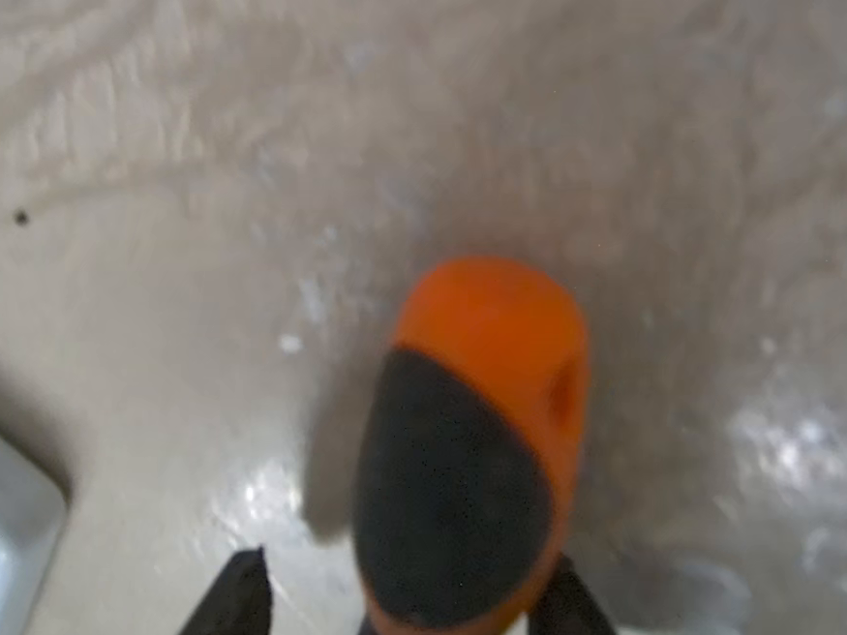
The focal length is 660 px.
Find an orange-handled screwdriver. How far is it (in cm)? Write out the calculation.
Location: (505, 432)
Edges: (352, 525), (559, 554)
Apparent size = √((559 − 352)² + (554 − 525)²) = 209 px
True size ≈ 2.4 cm
Distance from the camera = focal length × true size / apparent size = 660 × 2.4 / 209 = 7.6 cm
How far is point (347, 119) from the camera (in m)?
0.088
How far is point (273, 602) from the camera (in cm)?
11.1
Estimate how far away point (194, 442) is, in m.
0.107
